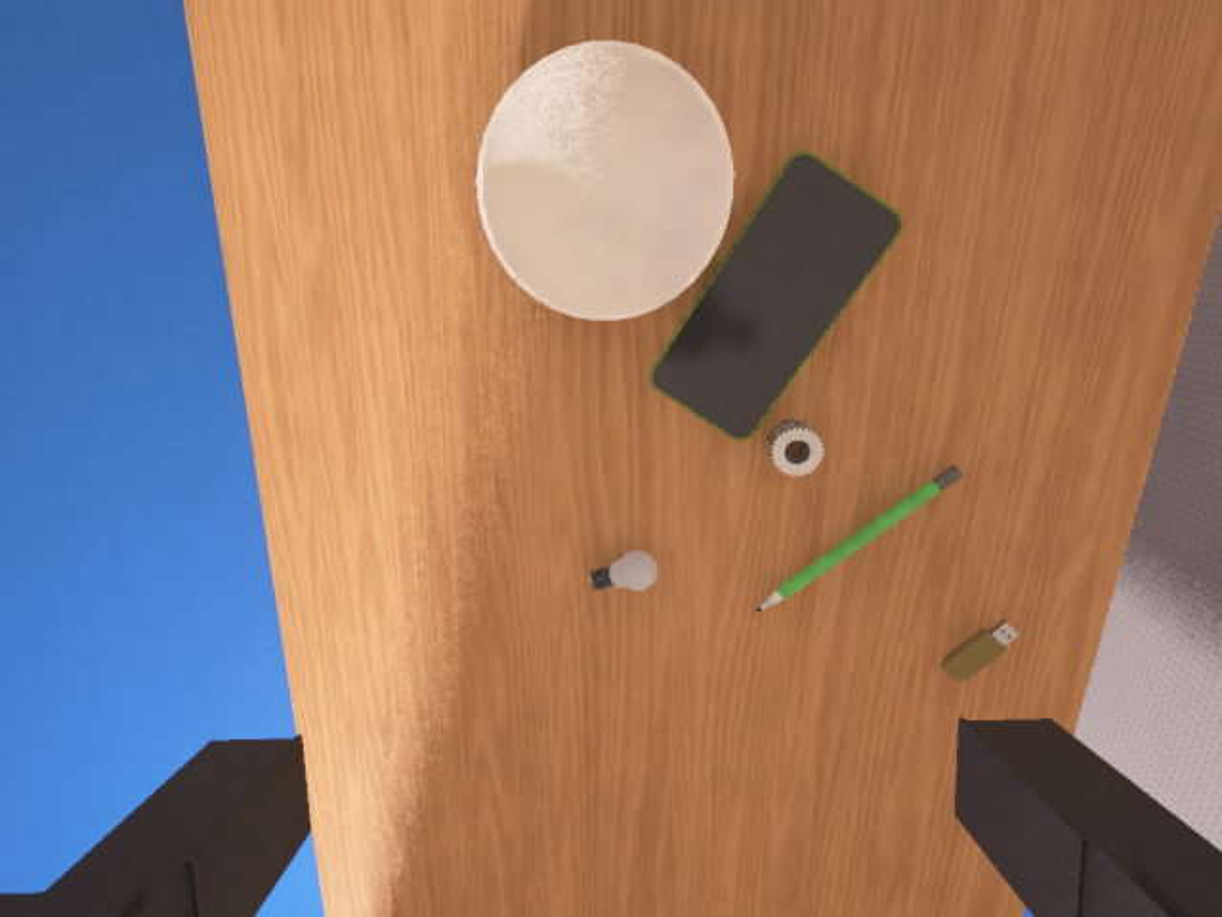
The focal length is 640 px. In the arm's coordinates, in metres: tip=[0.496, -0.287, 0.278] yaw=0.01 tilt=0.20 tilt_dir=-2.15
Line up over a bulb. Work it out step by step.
Bulb: at (627, 572)
Going straight down, the gripper lands at: (670, 401)
Error right in the picture ≈ -0.026 m
Error up in the picture ≈ -0.100 m
Picture right, in the arm's axes = (cos(yaw), sin(yaw)) = (cos(0.01), sin(0.01)) = (1.000, 0.010)
Picture up, in the arm's axes = (-sin(yaw), cos(yaw)) = (-0.010, 1.000)
Move = error right · picture right + error up · picture up = -0.026 · (1.000, 0.010) + (-0.100) · (-0.010, 1.000) = (-0.025, -0.100) m
Goal = tip + move = (0.496, -0.287) + (-0.025, -0.100) = (0.471, -0.387) m
Length of the move = √((-0.025)² + (-0.100)²) = 0.103 m
Lined up already (within 0.02 m)? 0.103 ≥ 0.02, so no
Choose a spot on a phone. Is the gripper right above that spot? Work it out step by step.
Phone: at (776, 295)
Going straight down, the gripper lands at: (670, 401)
Error right in the picture ≈ 0.057 m
Error up in the picture ≈ 0.059 m
Picture right, in the arm's axes = (cos(yaw), sin(yaw)) = (cos(0.01), sin(0.01)) = (1.000, 0.010)
Picture up, in the arm's axes = (-sin(yaw), cos(yaw)) = (-0.010, 1.000)
Move = error right · picture right + error up · picture up = 0.057 · (1.000, 0.010) + 0.059 · (-0.010, 1.000) = (0.056, 0.060) m
Goal = tip + move = (0.496, -0.287) + (0.056, 0.060) = (0.552, -0.227) m
Length of the move = √(0.056² + 0.060²) = 0.082 m
Lined up (within 0.02 m)? 0.082 ≥ 0.02, so no
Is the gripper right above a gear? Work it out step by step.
Gear: at (799, 457)
Going straight down, the gripper lands at: (670, 401)
Error right in the picture ≈ 0.074 m
Error up in the picture ≈ -0.031 m
Picture right, in the arm's axes = (cos(yaw), sin(yaw)) = (cos(0.01), sin(0.01)) = (1.000, 0.010)
Picture up, in the arm's axes = (-sin(yaw), cos(yaw)) = (-0.010, 1.000)
Move = error right · picture right + error up · picture up = 0.074 · (1.000, 0.010) + (-0.031) · (-0.010, 1.000) = (0.074, -0.030) m
Goal = tip + move = (0.496, -0.287) + (0.074, -0.030) = (0.570, -0.317) m
Length of the move = √(0.074² + (-0.030)²) = 0.080 m
Lined up (within 0.02 m)? 0.080 ≥ 0.02, so no
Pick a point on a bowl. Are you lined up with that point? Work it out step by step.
Bowl: at (604, 180)
Going straight down, the gripper lands at: (670, 401)
Error right in the picture ≈ -0.035 m
Error up in the picture ≈ 0.121 m
Picture right, in the arm's axes = (cos(yaw), sin(yaw)) = (cos(0.01), sin(0.01)) = (1.000, 0.010)
Picture up, in the arm's axes = (-sin(yaw), cos(yaw)) = (-0.010, 1.000)
Move = error right · picture right + error up · picture up = -0.035 · (1.000, 0.010) + 0.121 · (-0.010, 1.000) = (-0.036, 0.121) m
Goal = tip + move = (0.496, -0.287) + (-0.036, 0.121) = (0.460, -0.166) m
Length of the move = √((-0.036)² + 0.121²) = 0.126 m
Lined up (within 0.02 m)? 0.126 ≥ 0.02, so no
